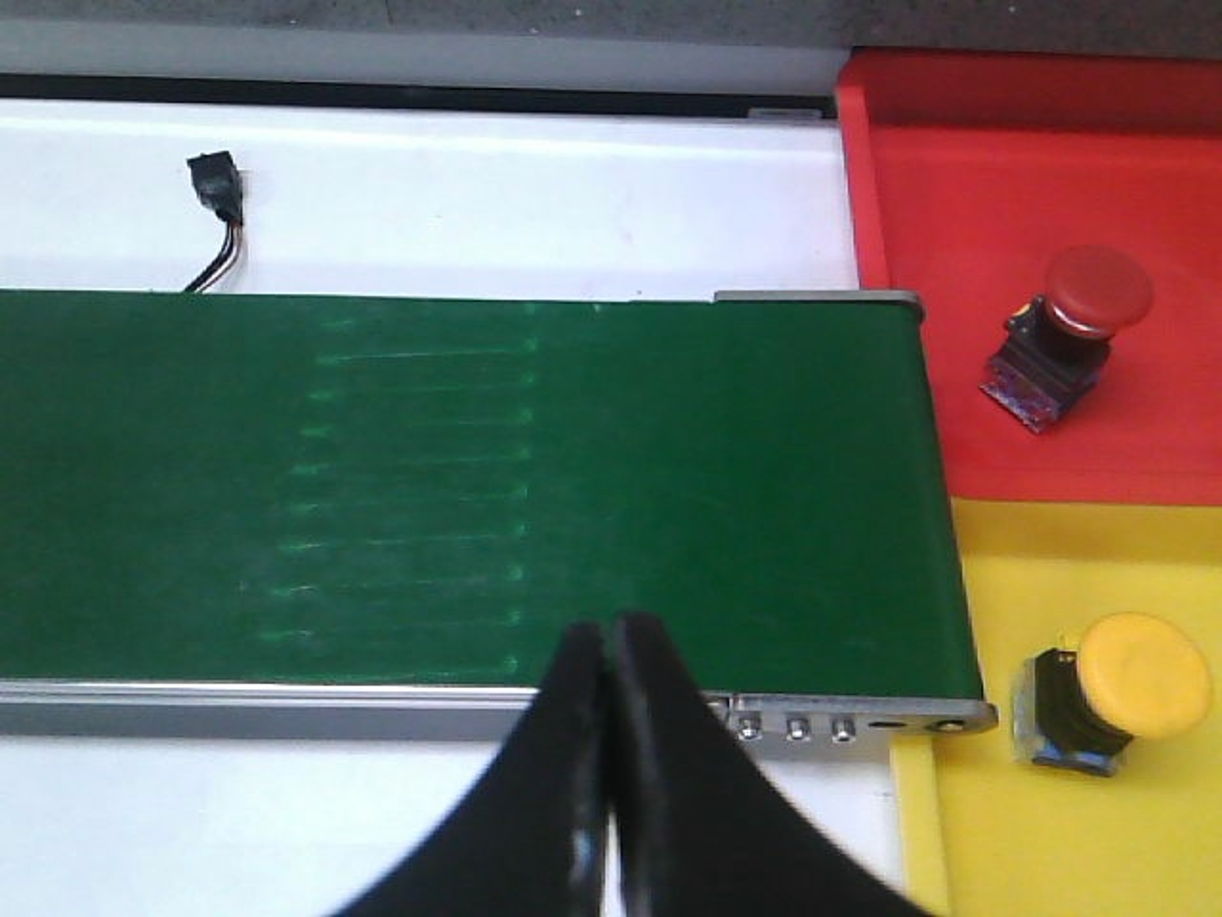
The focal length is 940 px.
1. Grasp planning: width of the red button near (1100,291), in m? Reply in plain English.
Side to side, the width of the red button near (1100,291) is about 0.037 m.
